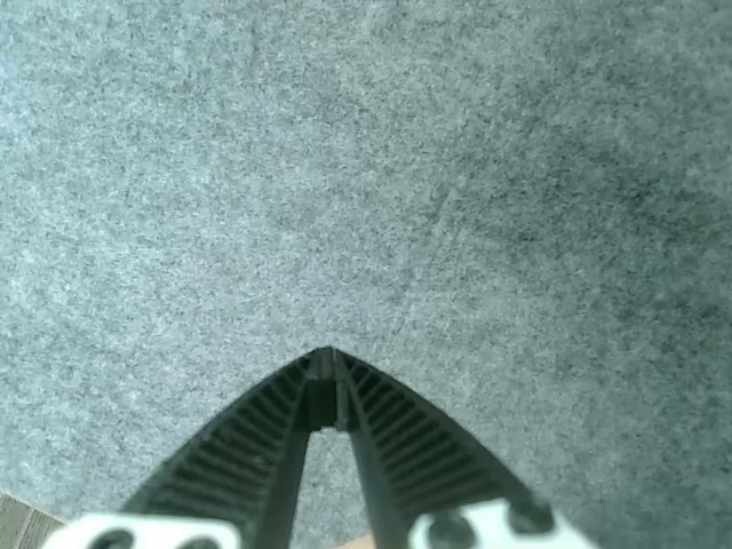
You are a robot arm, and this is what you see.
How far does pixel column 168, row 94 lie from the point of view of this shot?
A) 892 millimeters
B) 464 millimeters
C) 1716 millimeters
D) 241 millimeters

D

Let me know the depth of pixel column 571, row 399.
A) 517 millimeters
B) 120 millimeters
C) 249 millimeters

C

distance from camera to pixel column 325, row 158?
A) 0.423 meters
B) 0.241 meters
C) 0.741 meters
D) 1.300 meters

B

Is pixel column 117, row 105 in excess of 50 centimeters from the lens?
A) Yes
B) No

B

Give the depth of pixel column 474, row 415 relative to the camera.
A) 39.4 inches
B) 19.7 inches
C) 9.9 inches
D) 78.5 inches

C

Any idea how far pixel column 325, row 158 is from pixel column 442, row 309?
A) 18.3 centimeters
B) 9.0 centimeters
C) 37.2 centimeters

B

